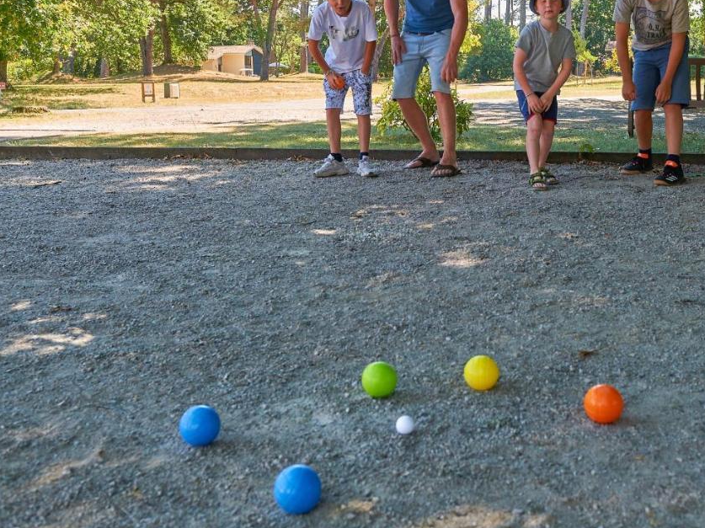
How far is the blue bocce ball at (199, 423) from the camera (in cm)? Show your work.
Opposite edges: (178, 426), (220, 426)
Actual span ≈ 11.2 cm
Apparent span = 220 - 178 = 42 px
Focal length ≈ 820 px
Distance from the camera = focal length × actual span / apparent span = 820 × 11.2 / 42 = 218.7 cm
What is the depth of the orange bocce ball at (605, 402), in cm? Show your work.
Opposite edges: (582, 404), (624, 404)
Actual span ≈ 11.4 cm
Apparent span = 624 - 582 = 42 px
Distance from the camera = focal length × actual span / apparent span = 820 × 11.4 / 42 = 222.6 cm
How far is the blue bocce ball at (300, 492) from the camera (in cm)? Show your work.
Opposite edges: (297, 464), (297, 514)
Actual span ≈ 11.4 cm
Apparent span = 514 - 464 = 50 px
Distance from the camera = focal length × actual span / apparent span = 820 × 11.4 / 50 = 187.0 cm
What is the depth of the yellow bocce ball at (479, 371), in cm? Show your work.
Opposite edges: (463, 373), (500, 373)
Actual span ≈ 11.4 cm
Apparent span = 500 - 463 = 37 px
Distance from the camera = focal length × actual span / apparent span = 820 × 11.4 / 37 = 252.6 cm
